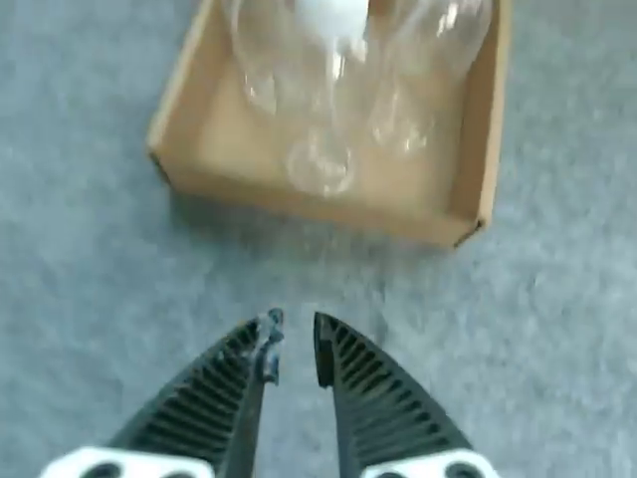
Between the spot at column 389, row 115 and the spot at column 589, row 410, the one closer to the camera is the spot at column 589, row 410.
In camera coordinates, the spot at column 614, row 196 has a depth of 24.4 centimetres.
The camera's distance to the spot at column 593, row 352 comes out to 21.2 centimetres.
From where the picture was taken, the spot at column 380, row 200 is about 23.3 centimetres away.
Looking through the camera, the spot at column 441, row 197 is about 23.5 centimetres away.
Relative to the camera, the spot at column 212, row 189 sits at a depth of 21.6 centimetres.
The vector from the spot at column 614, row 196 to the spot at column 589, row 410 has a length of 11.5 centimetres.
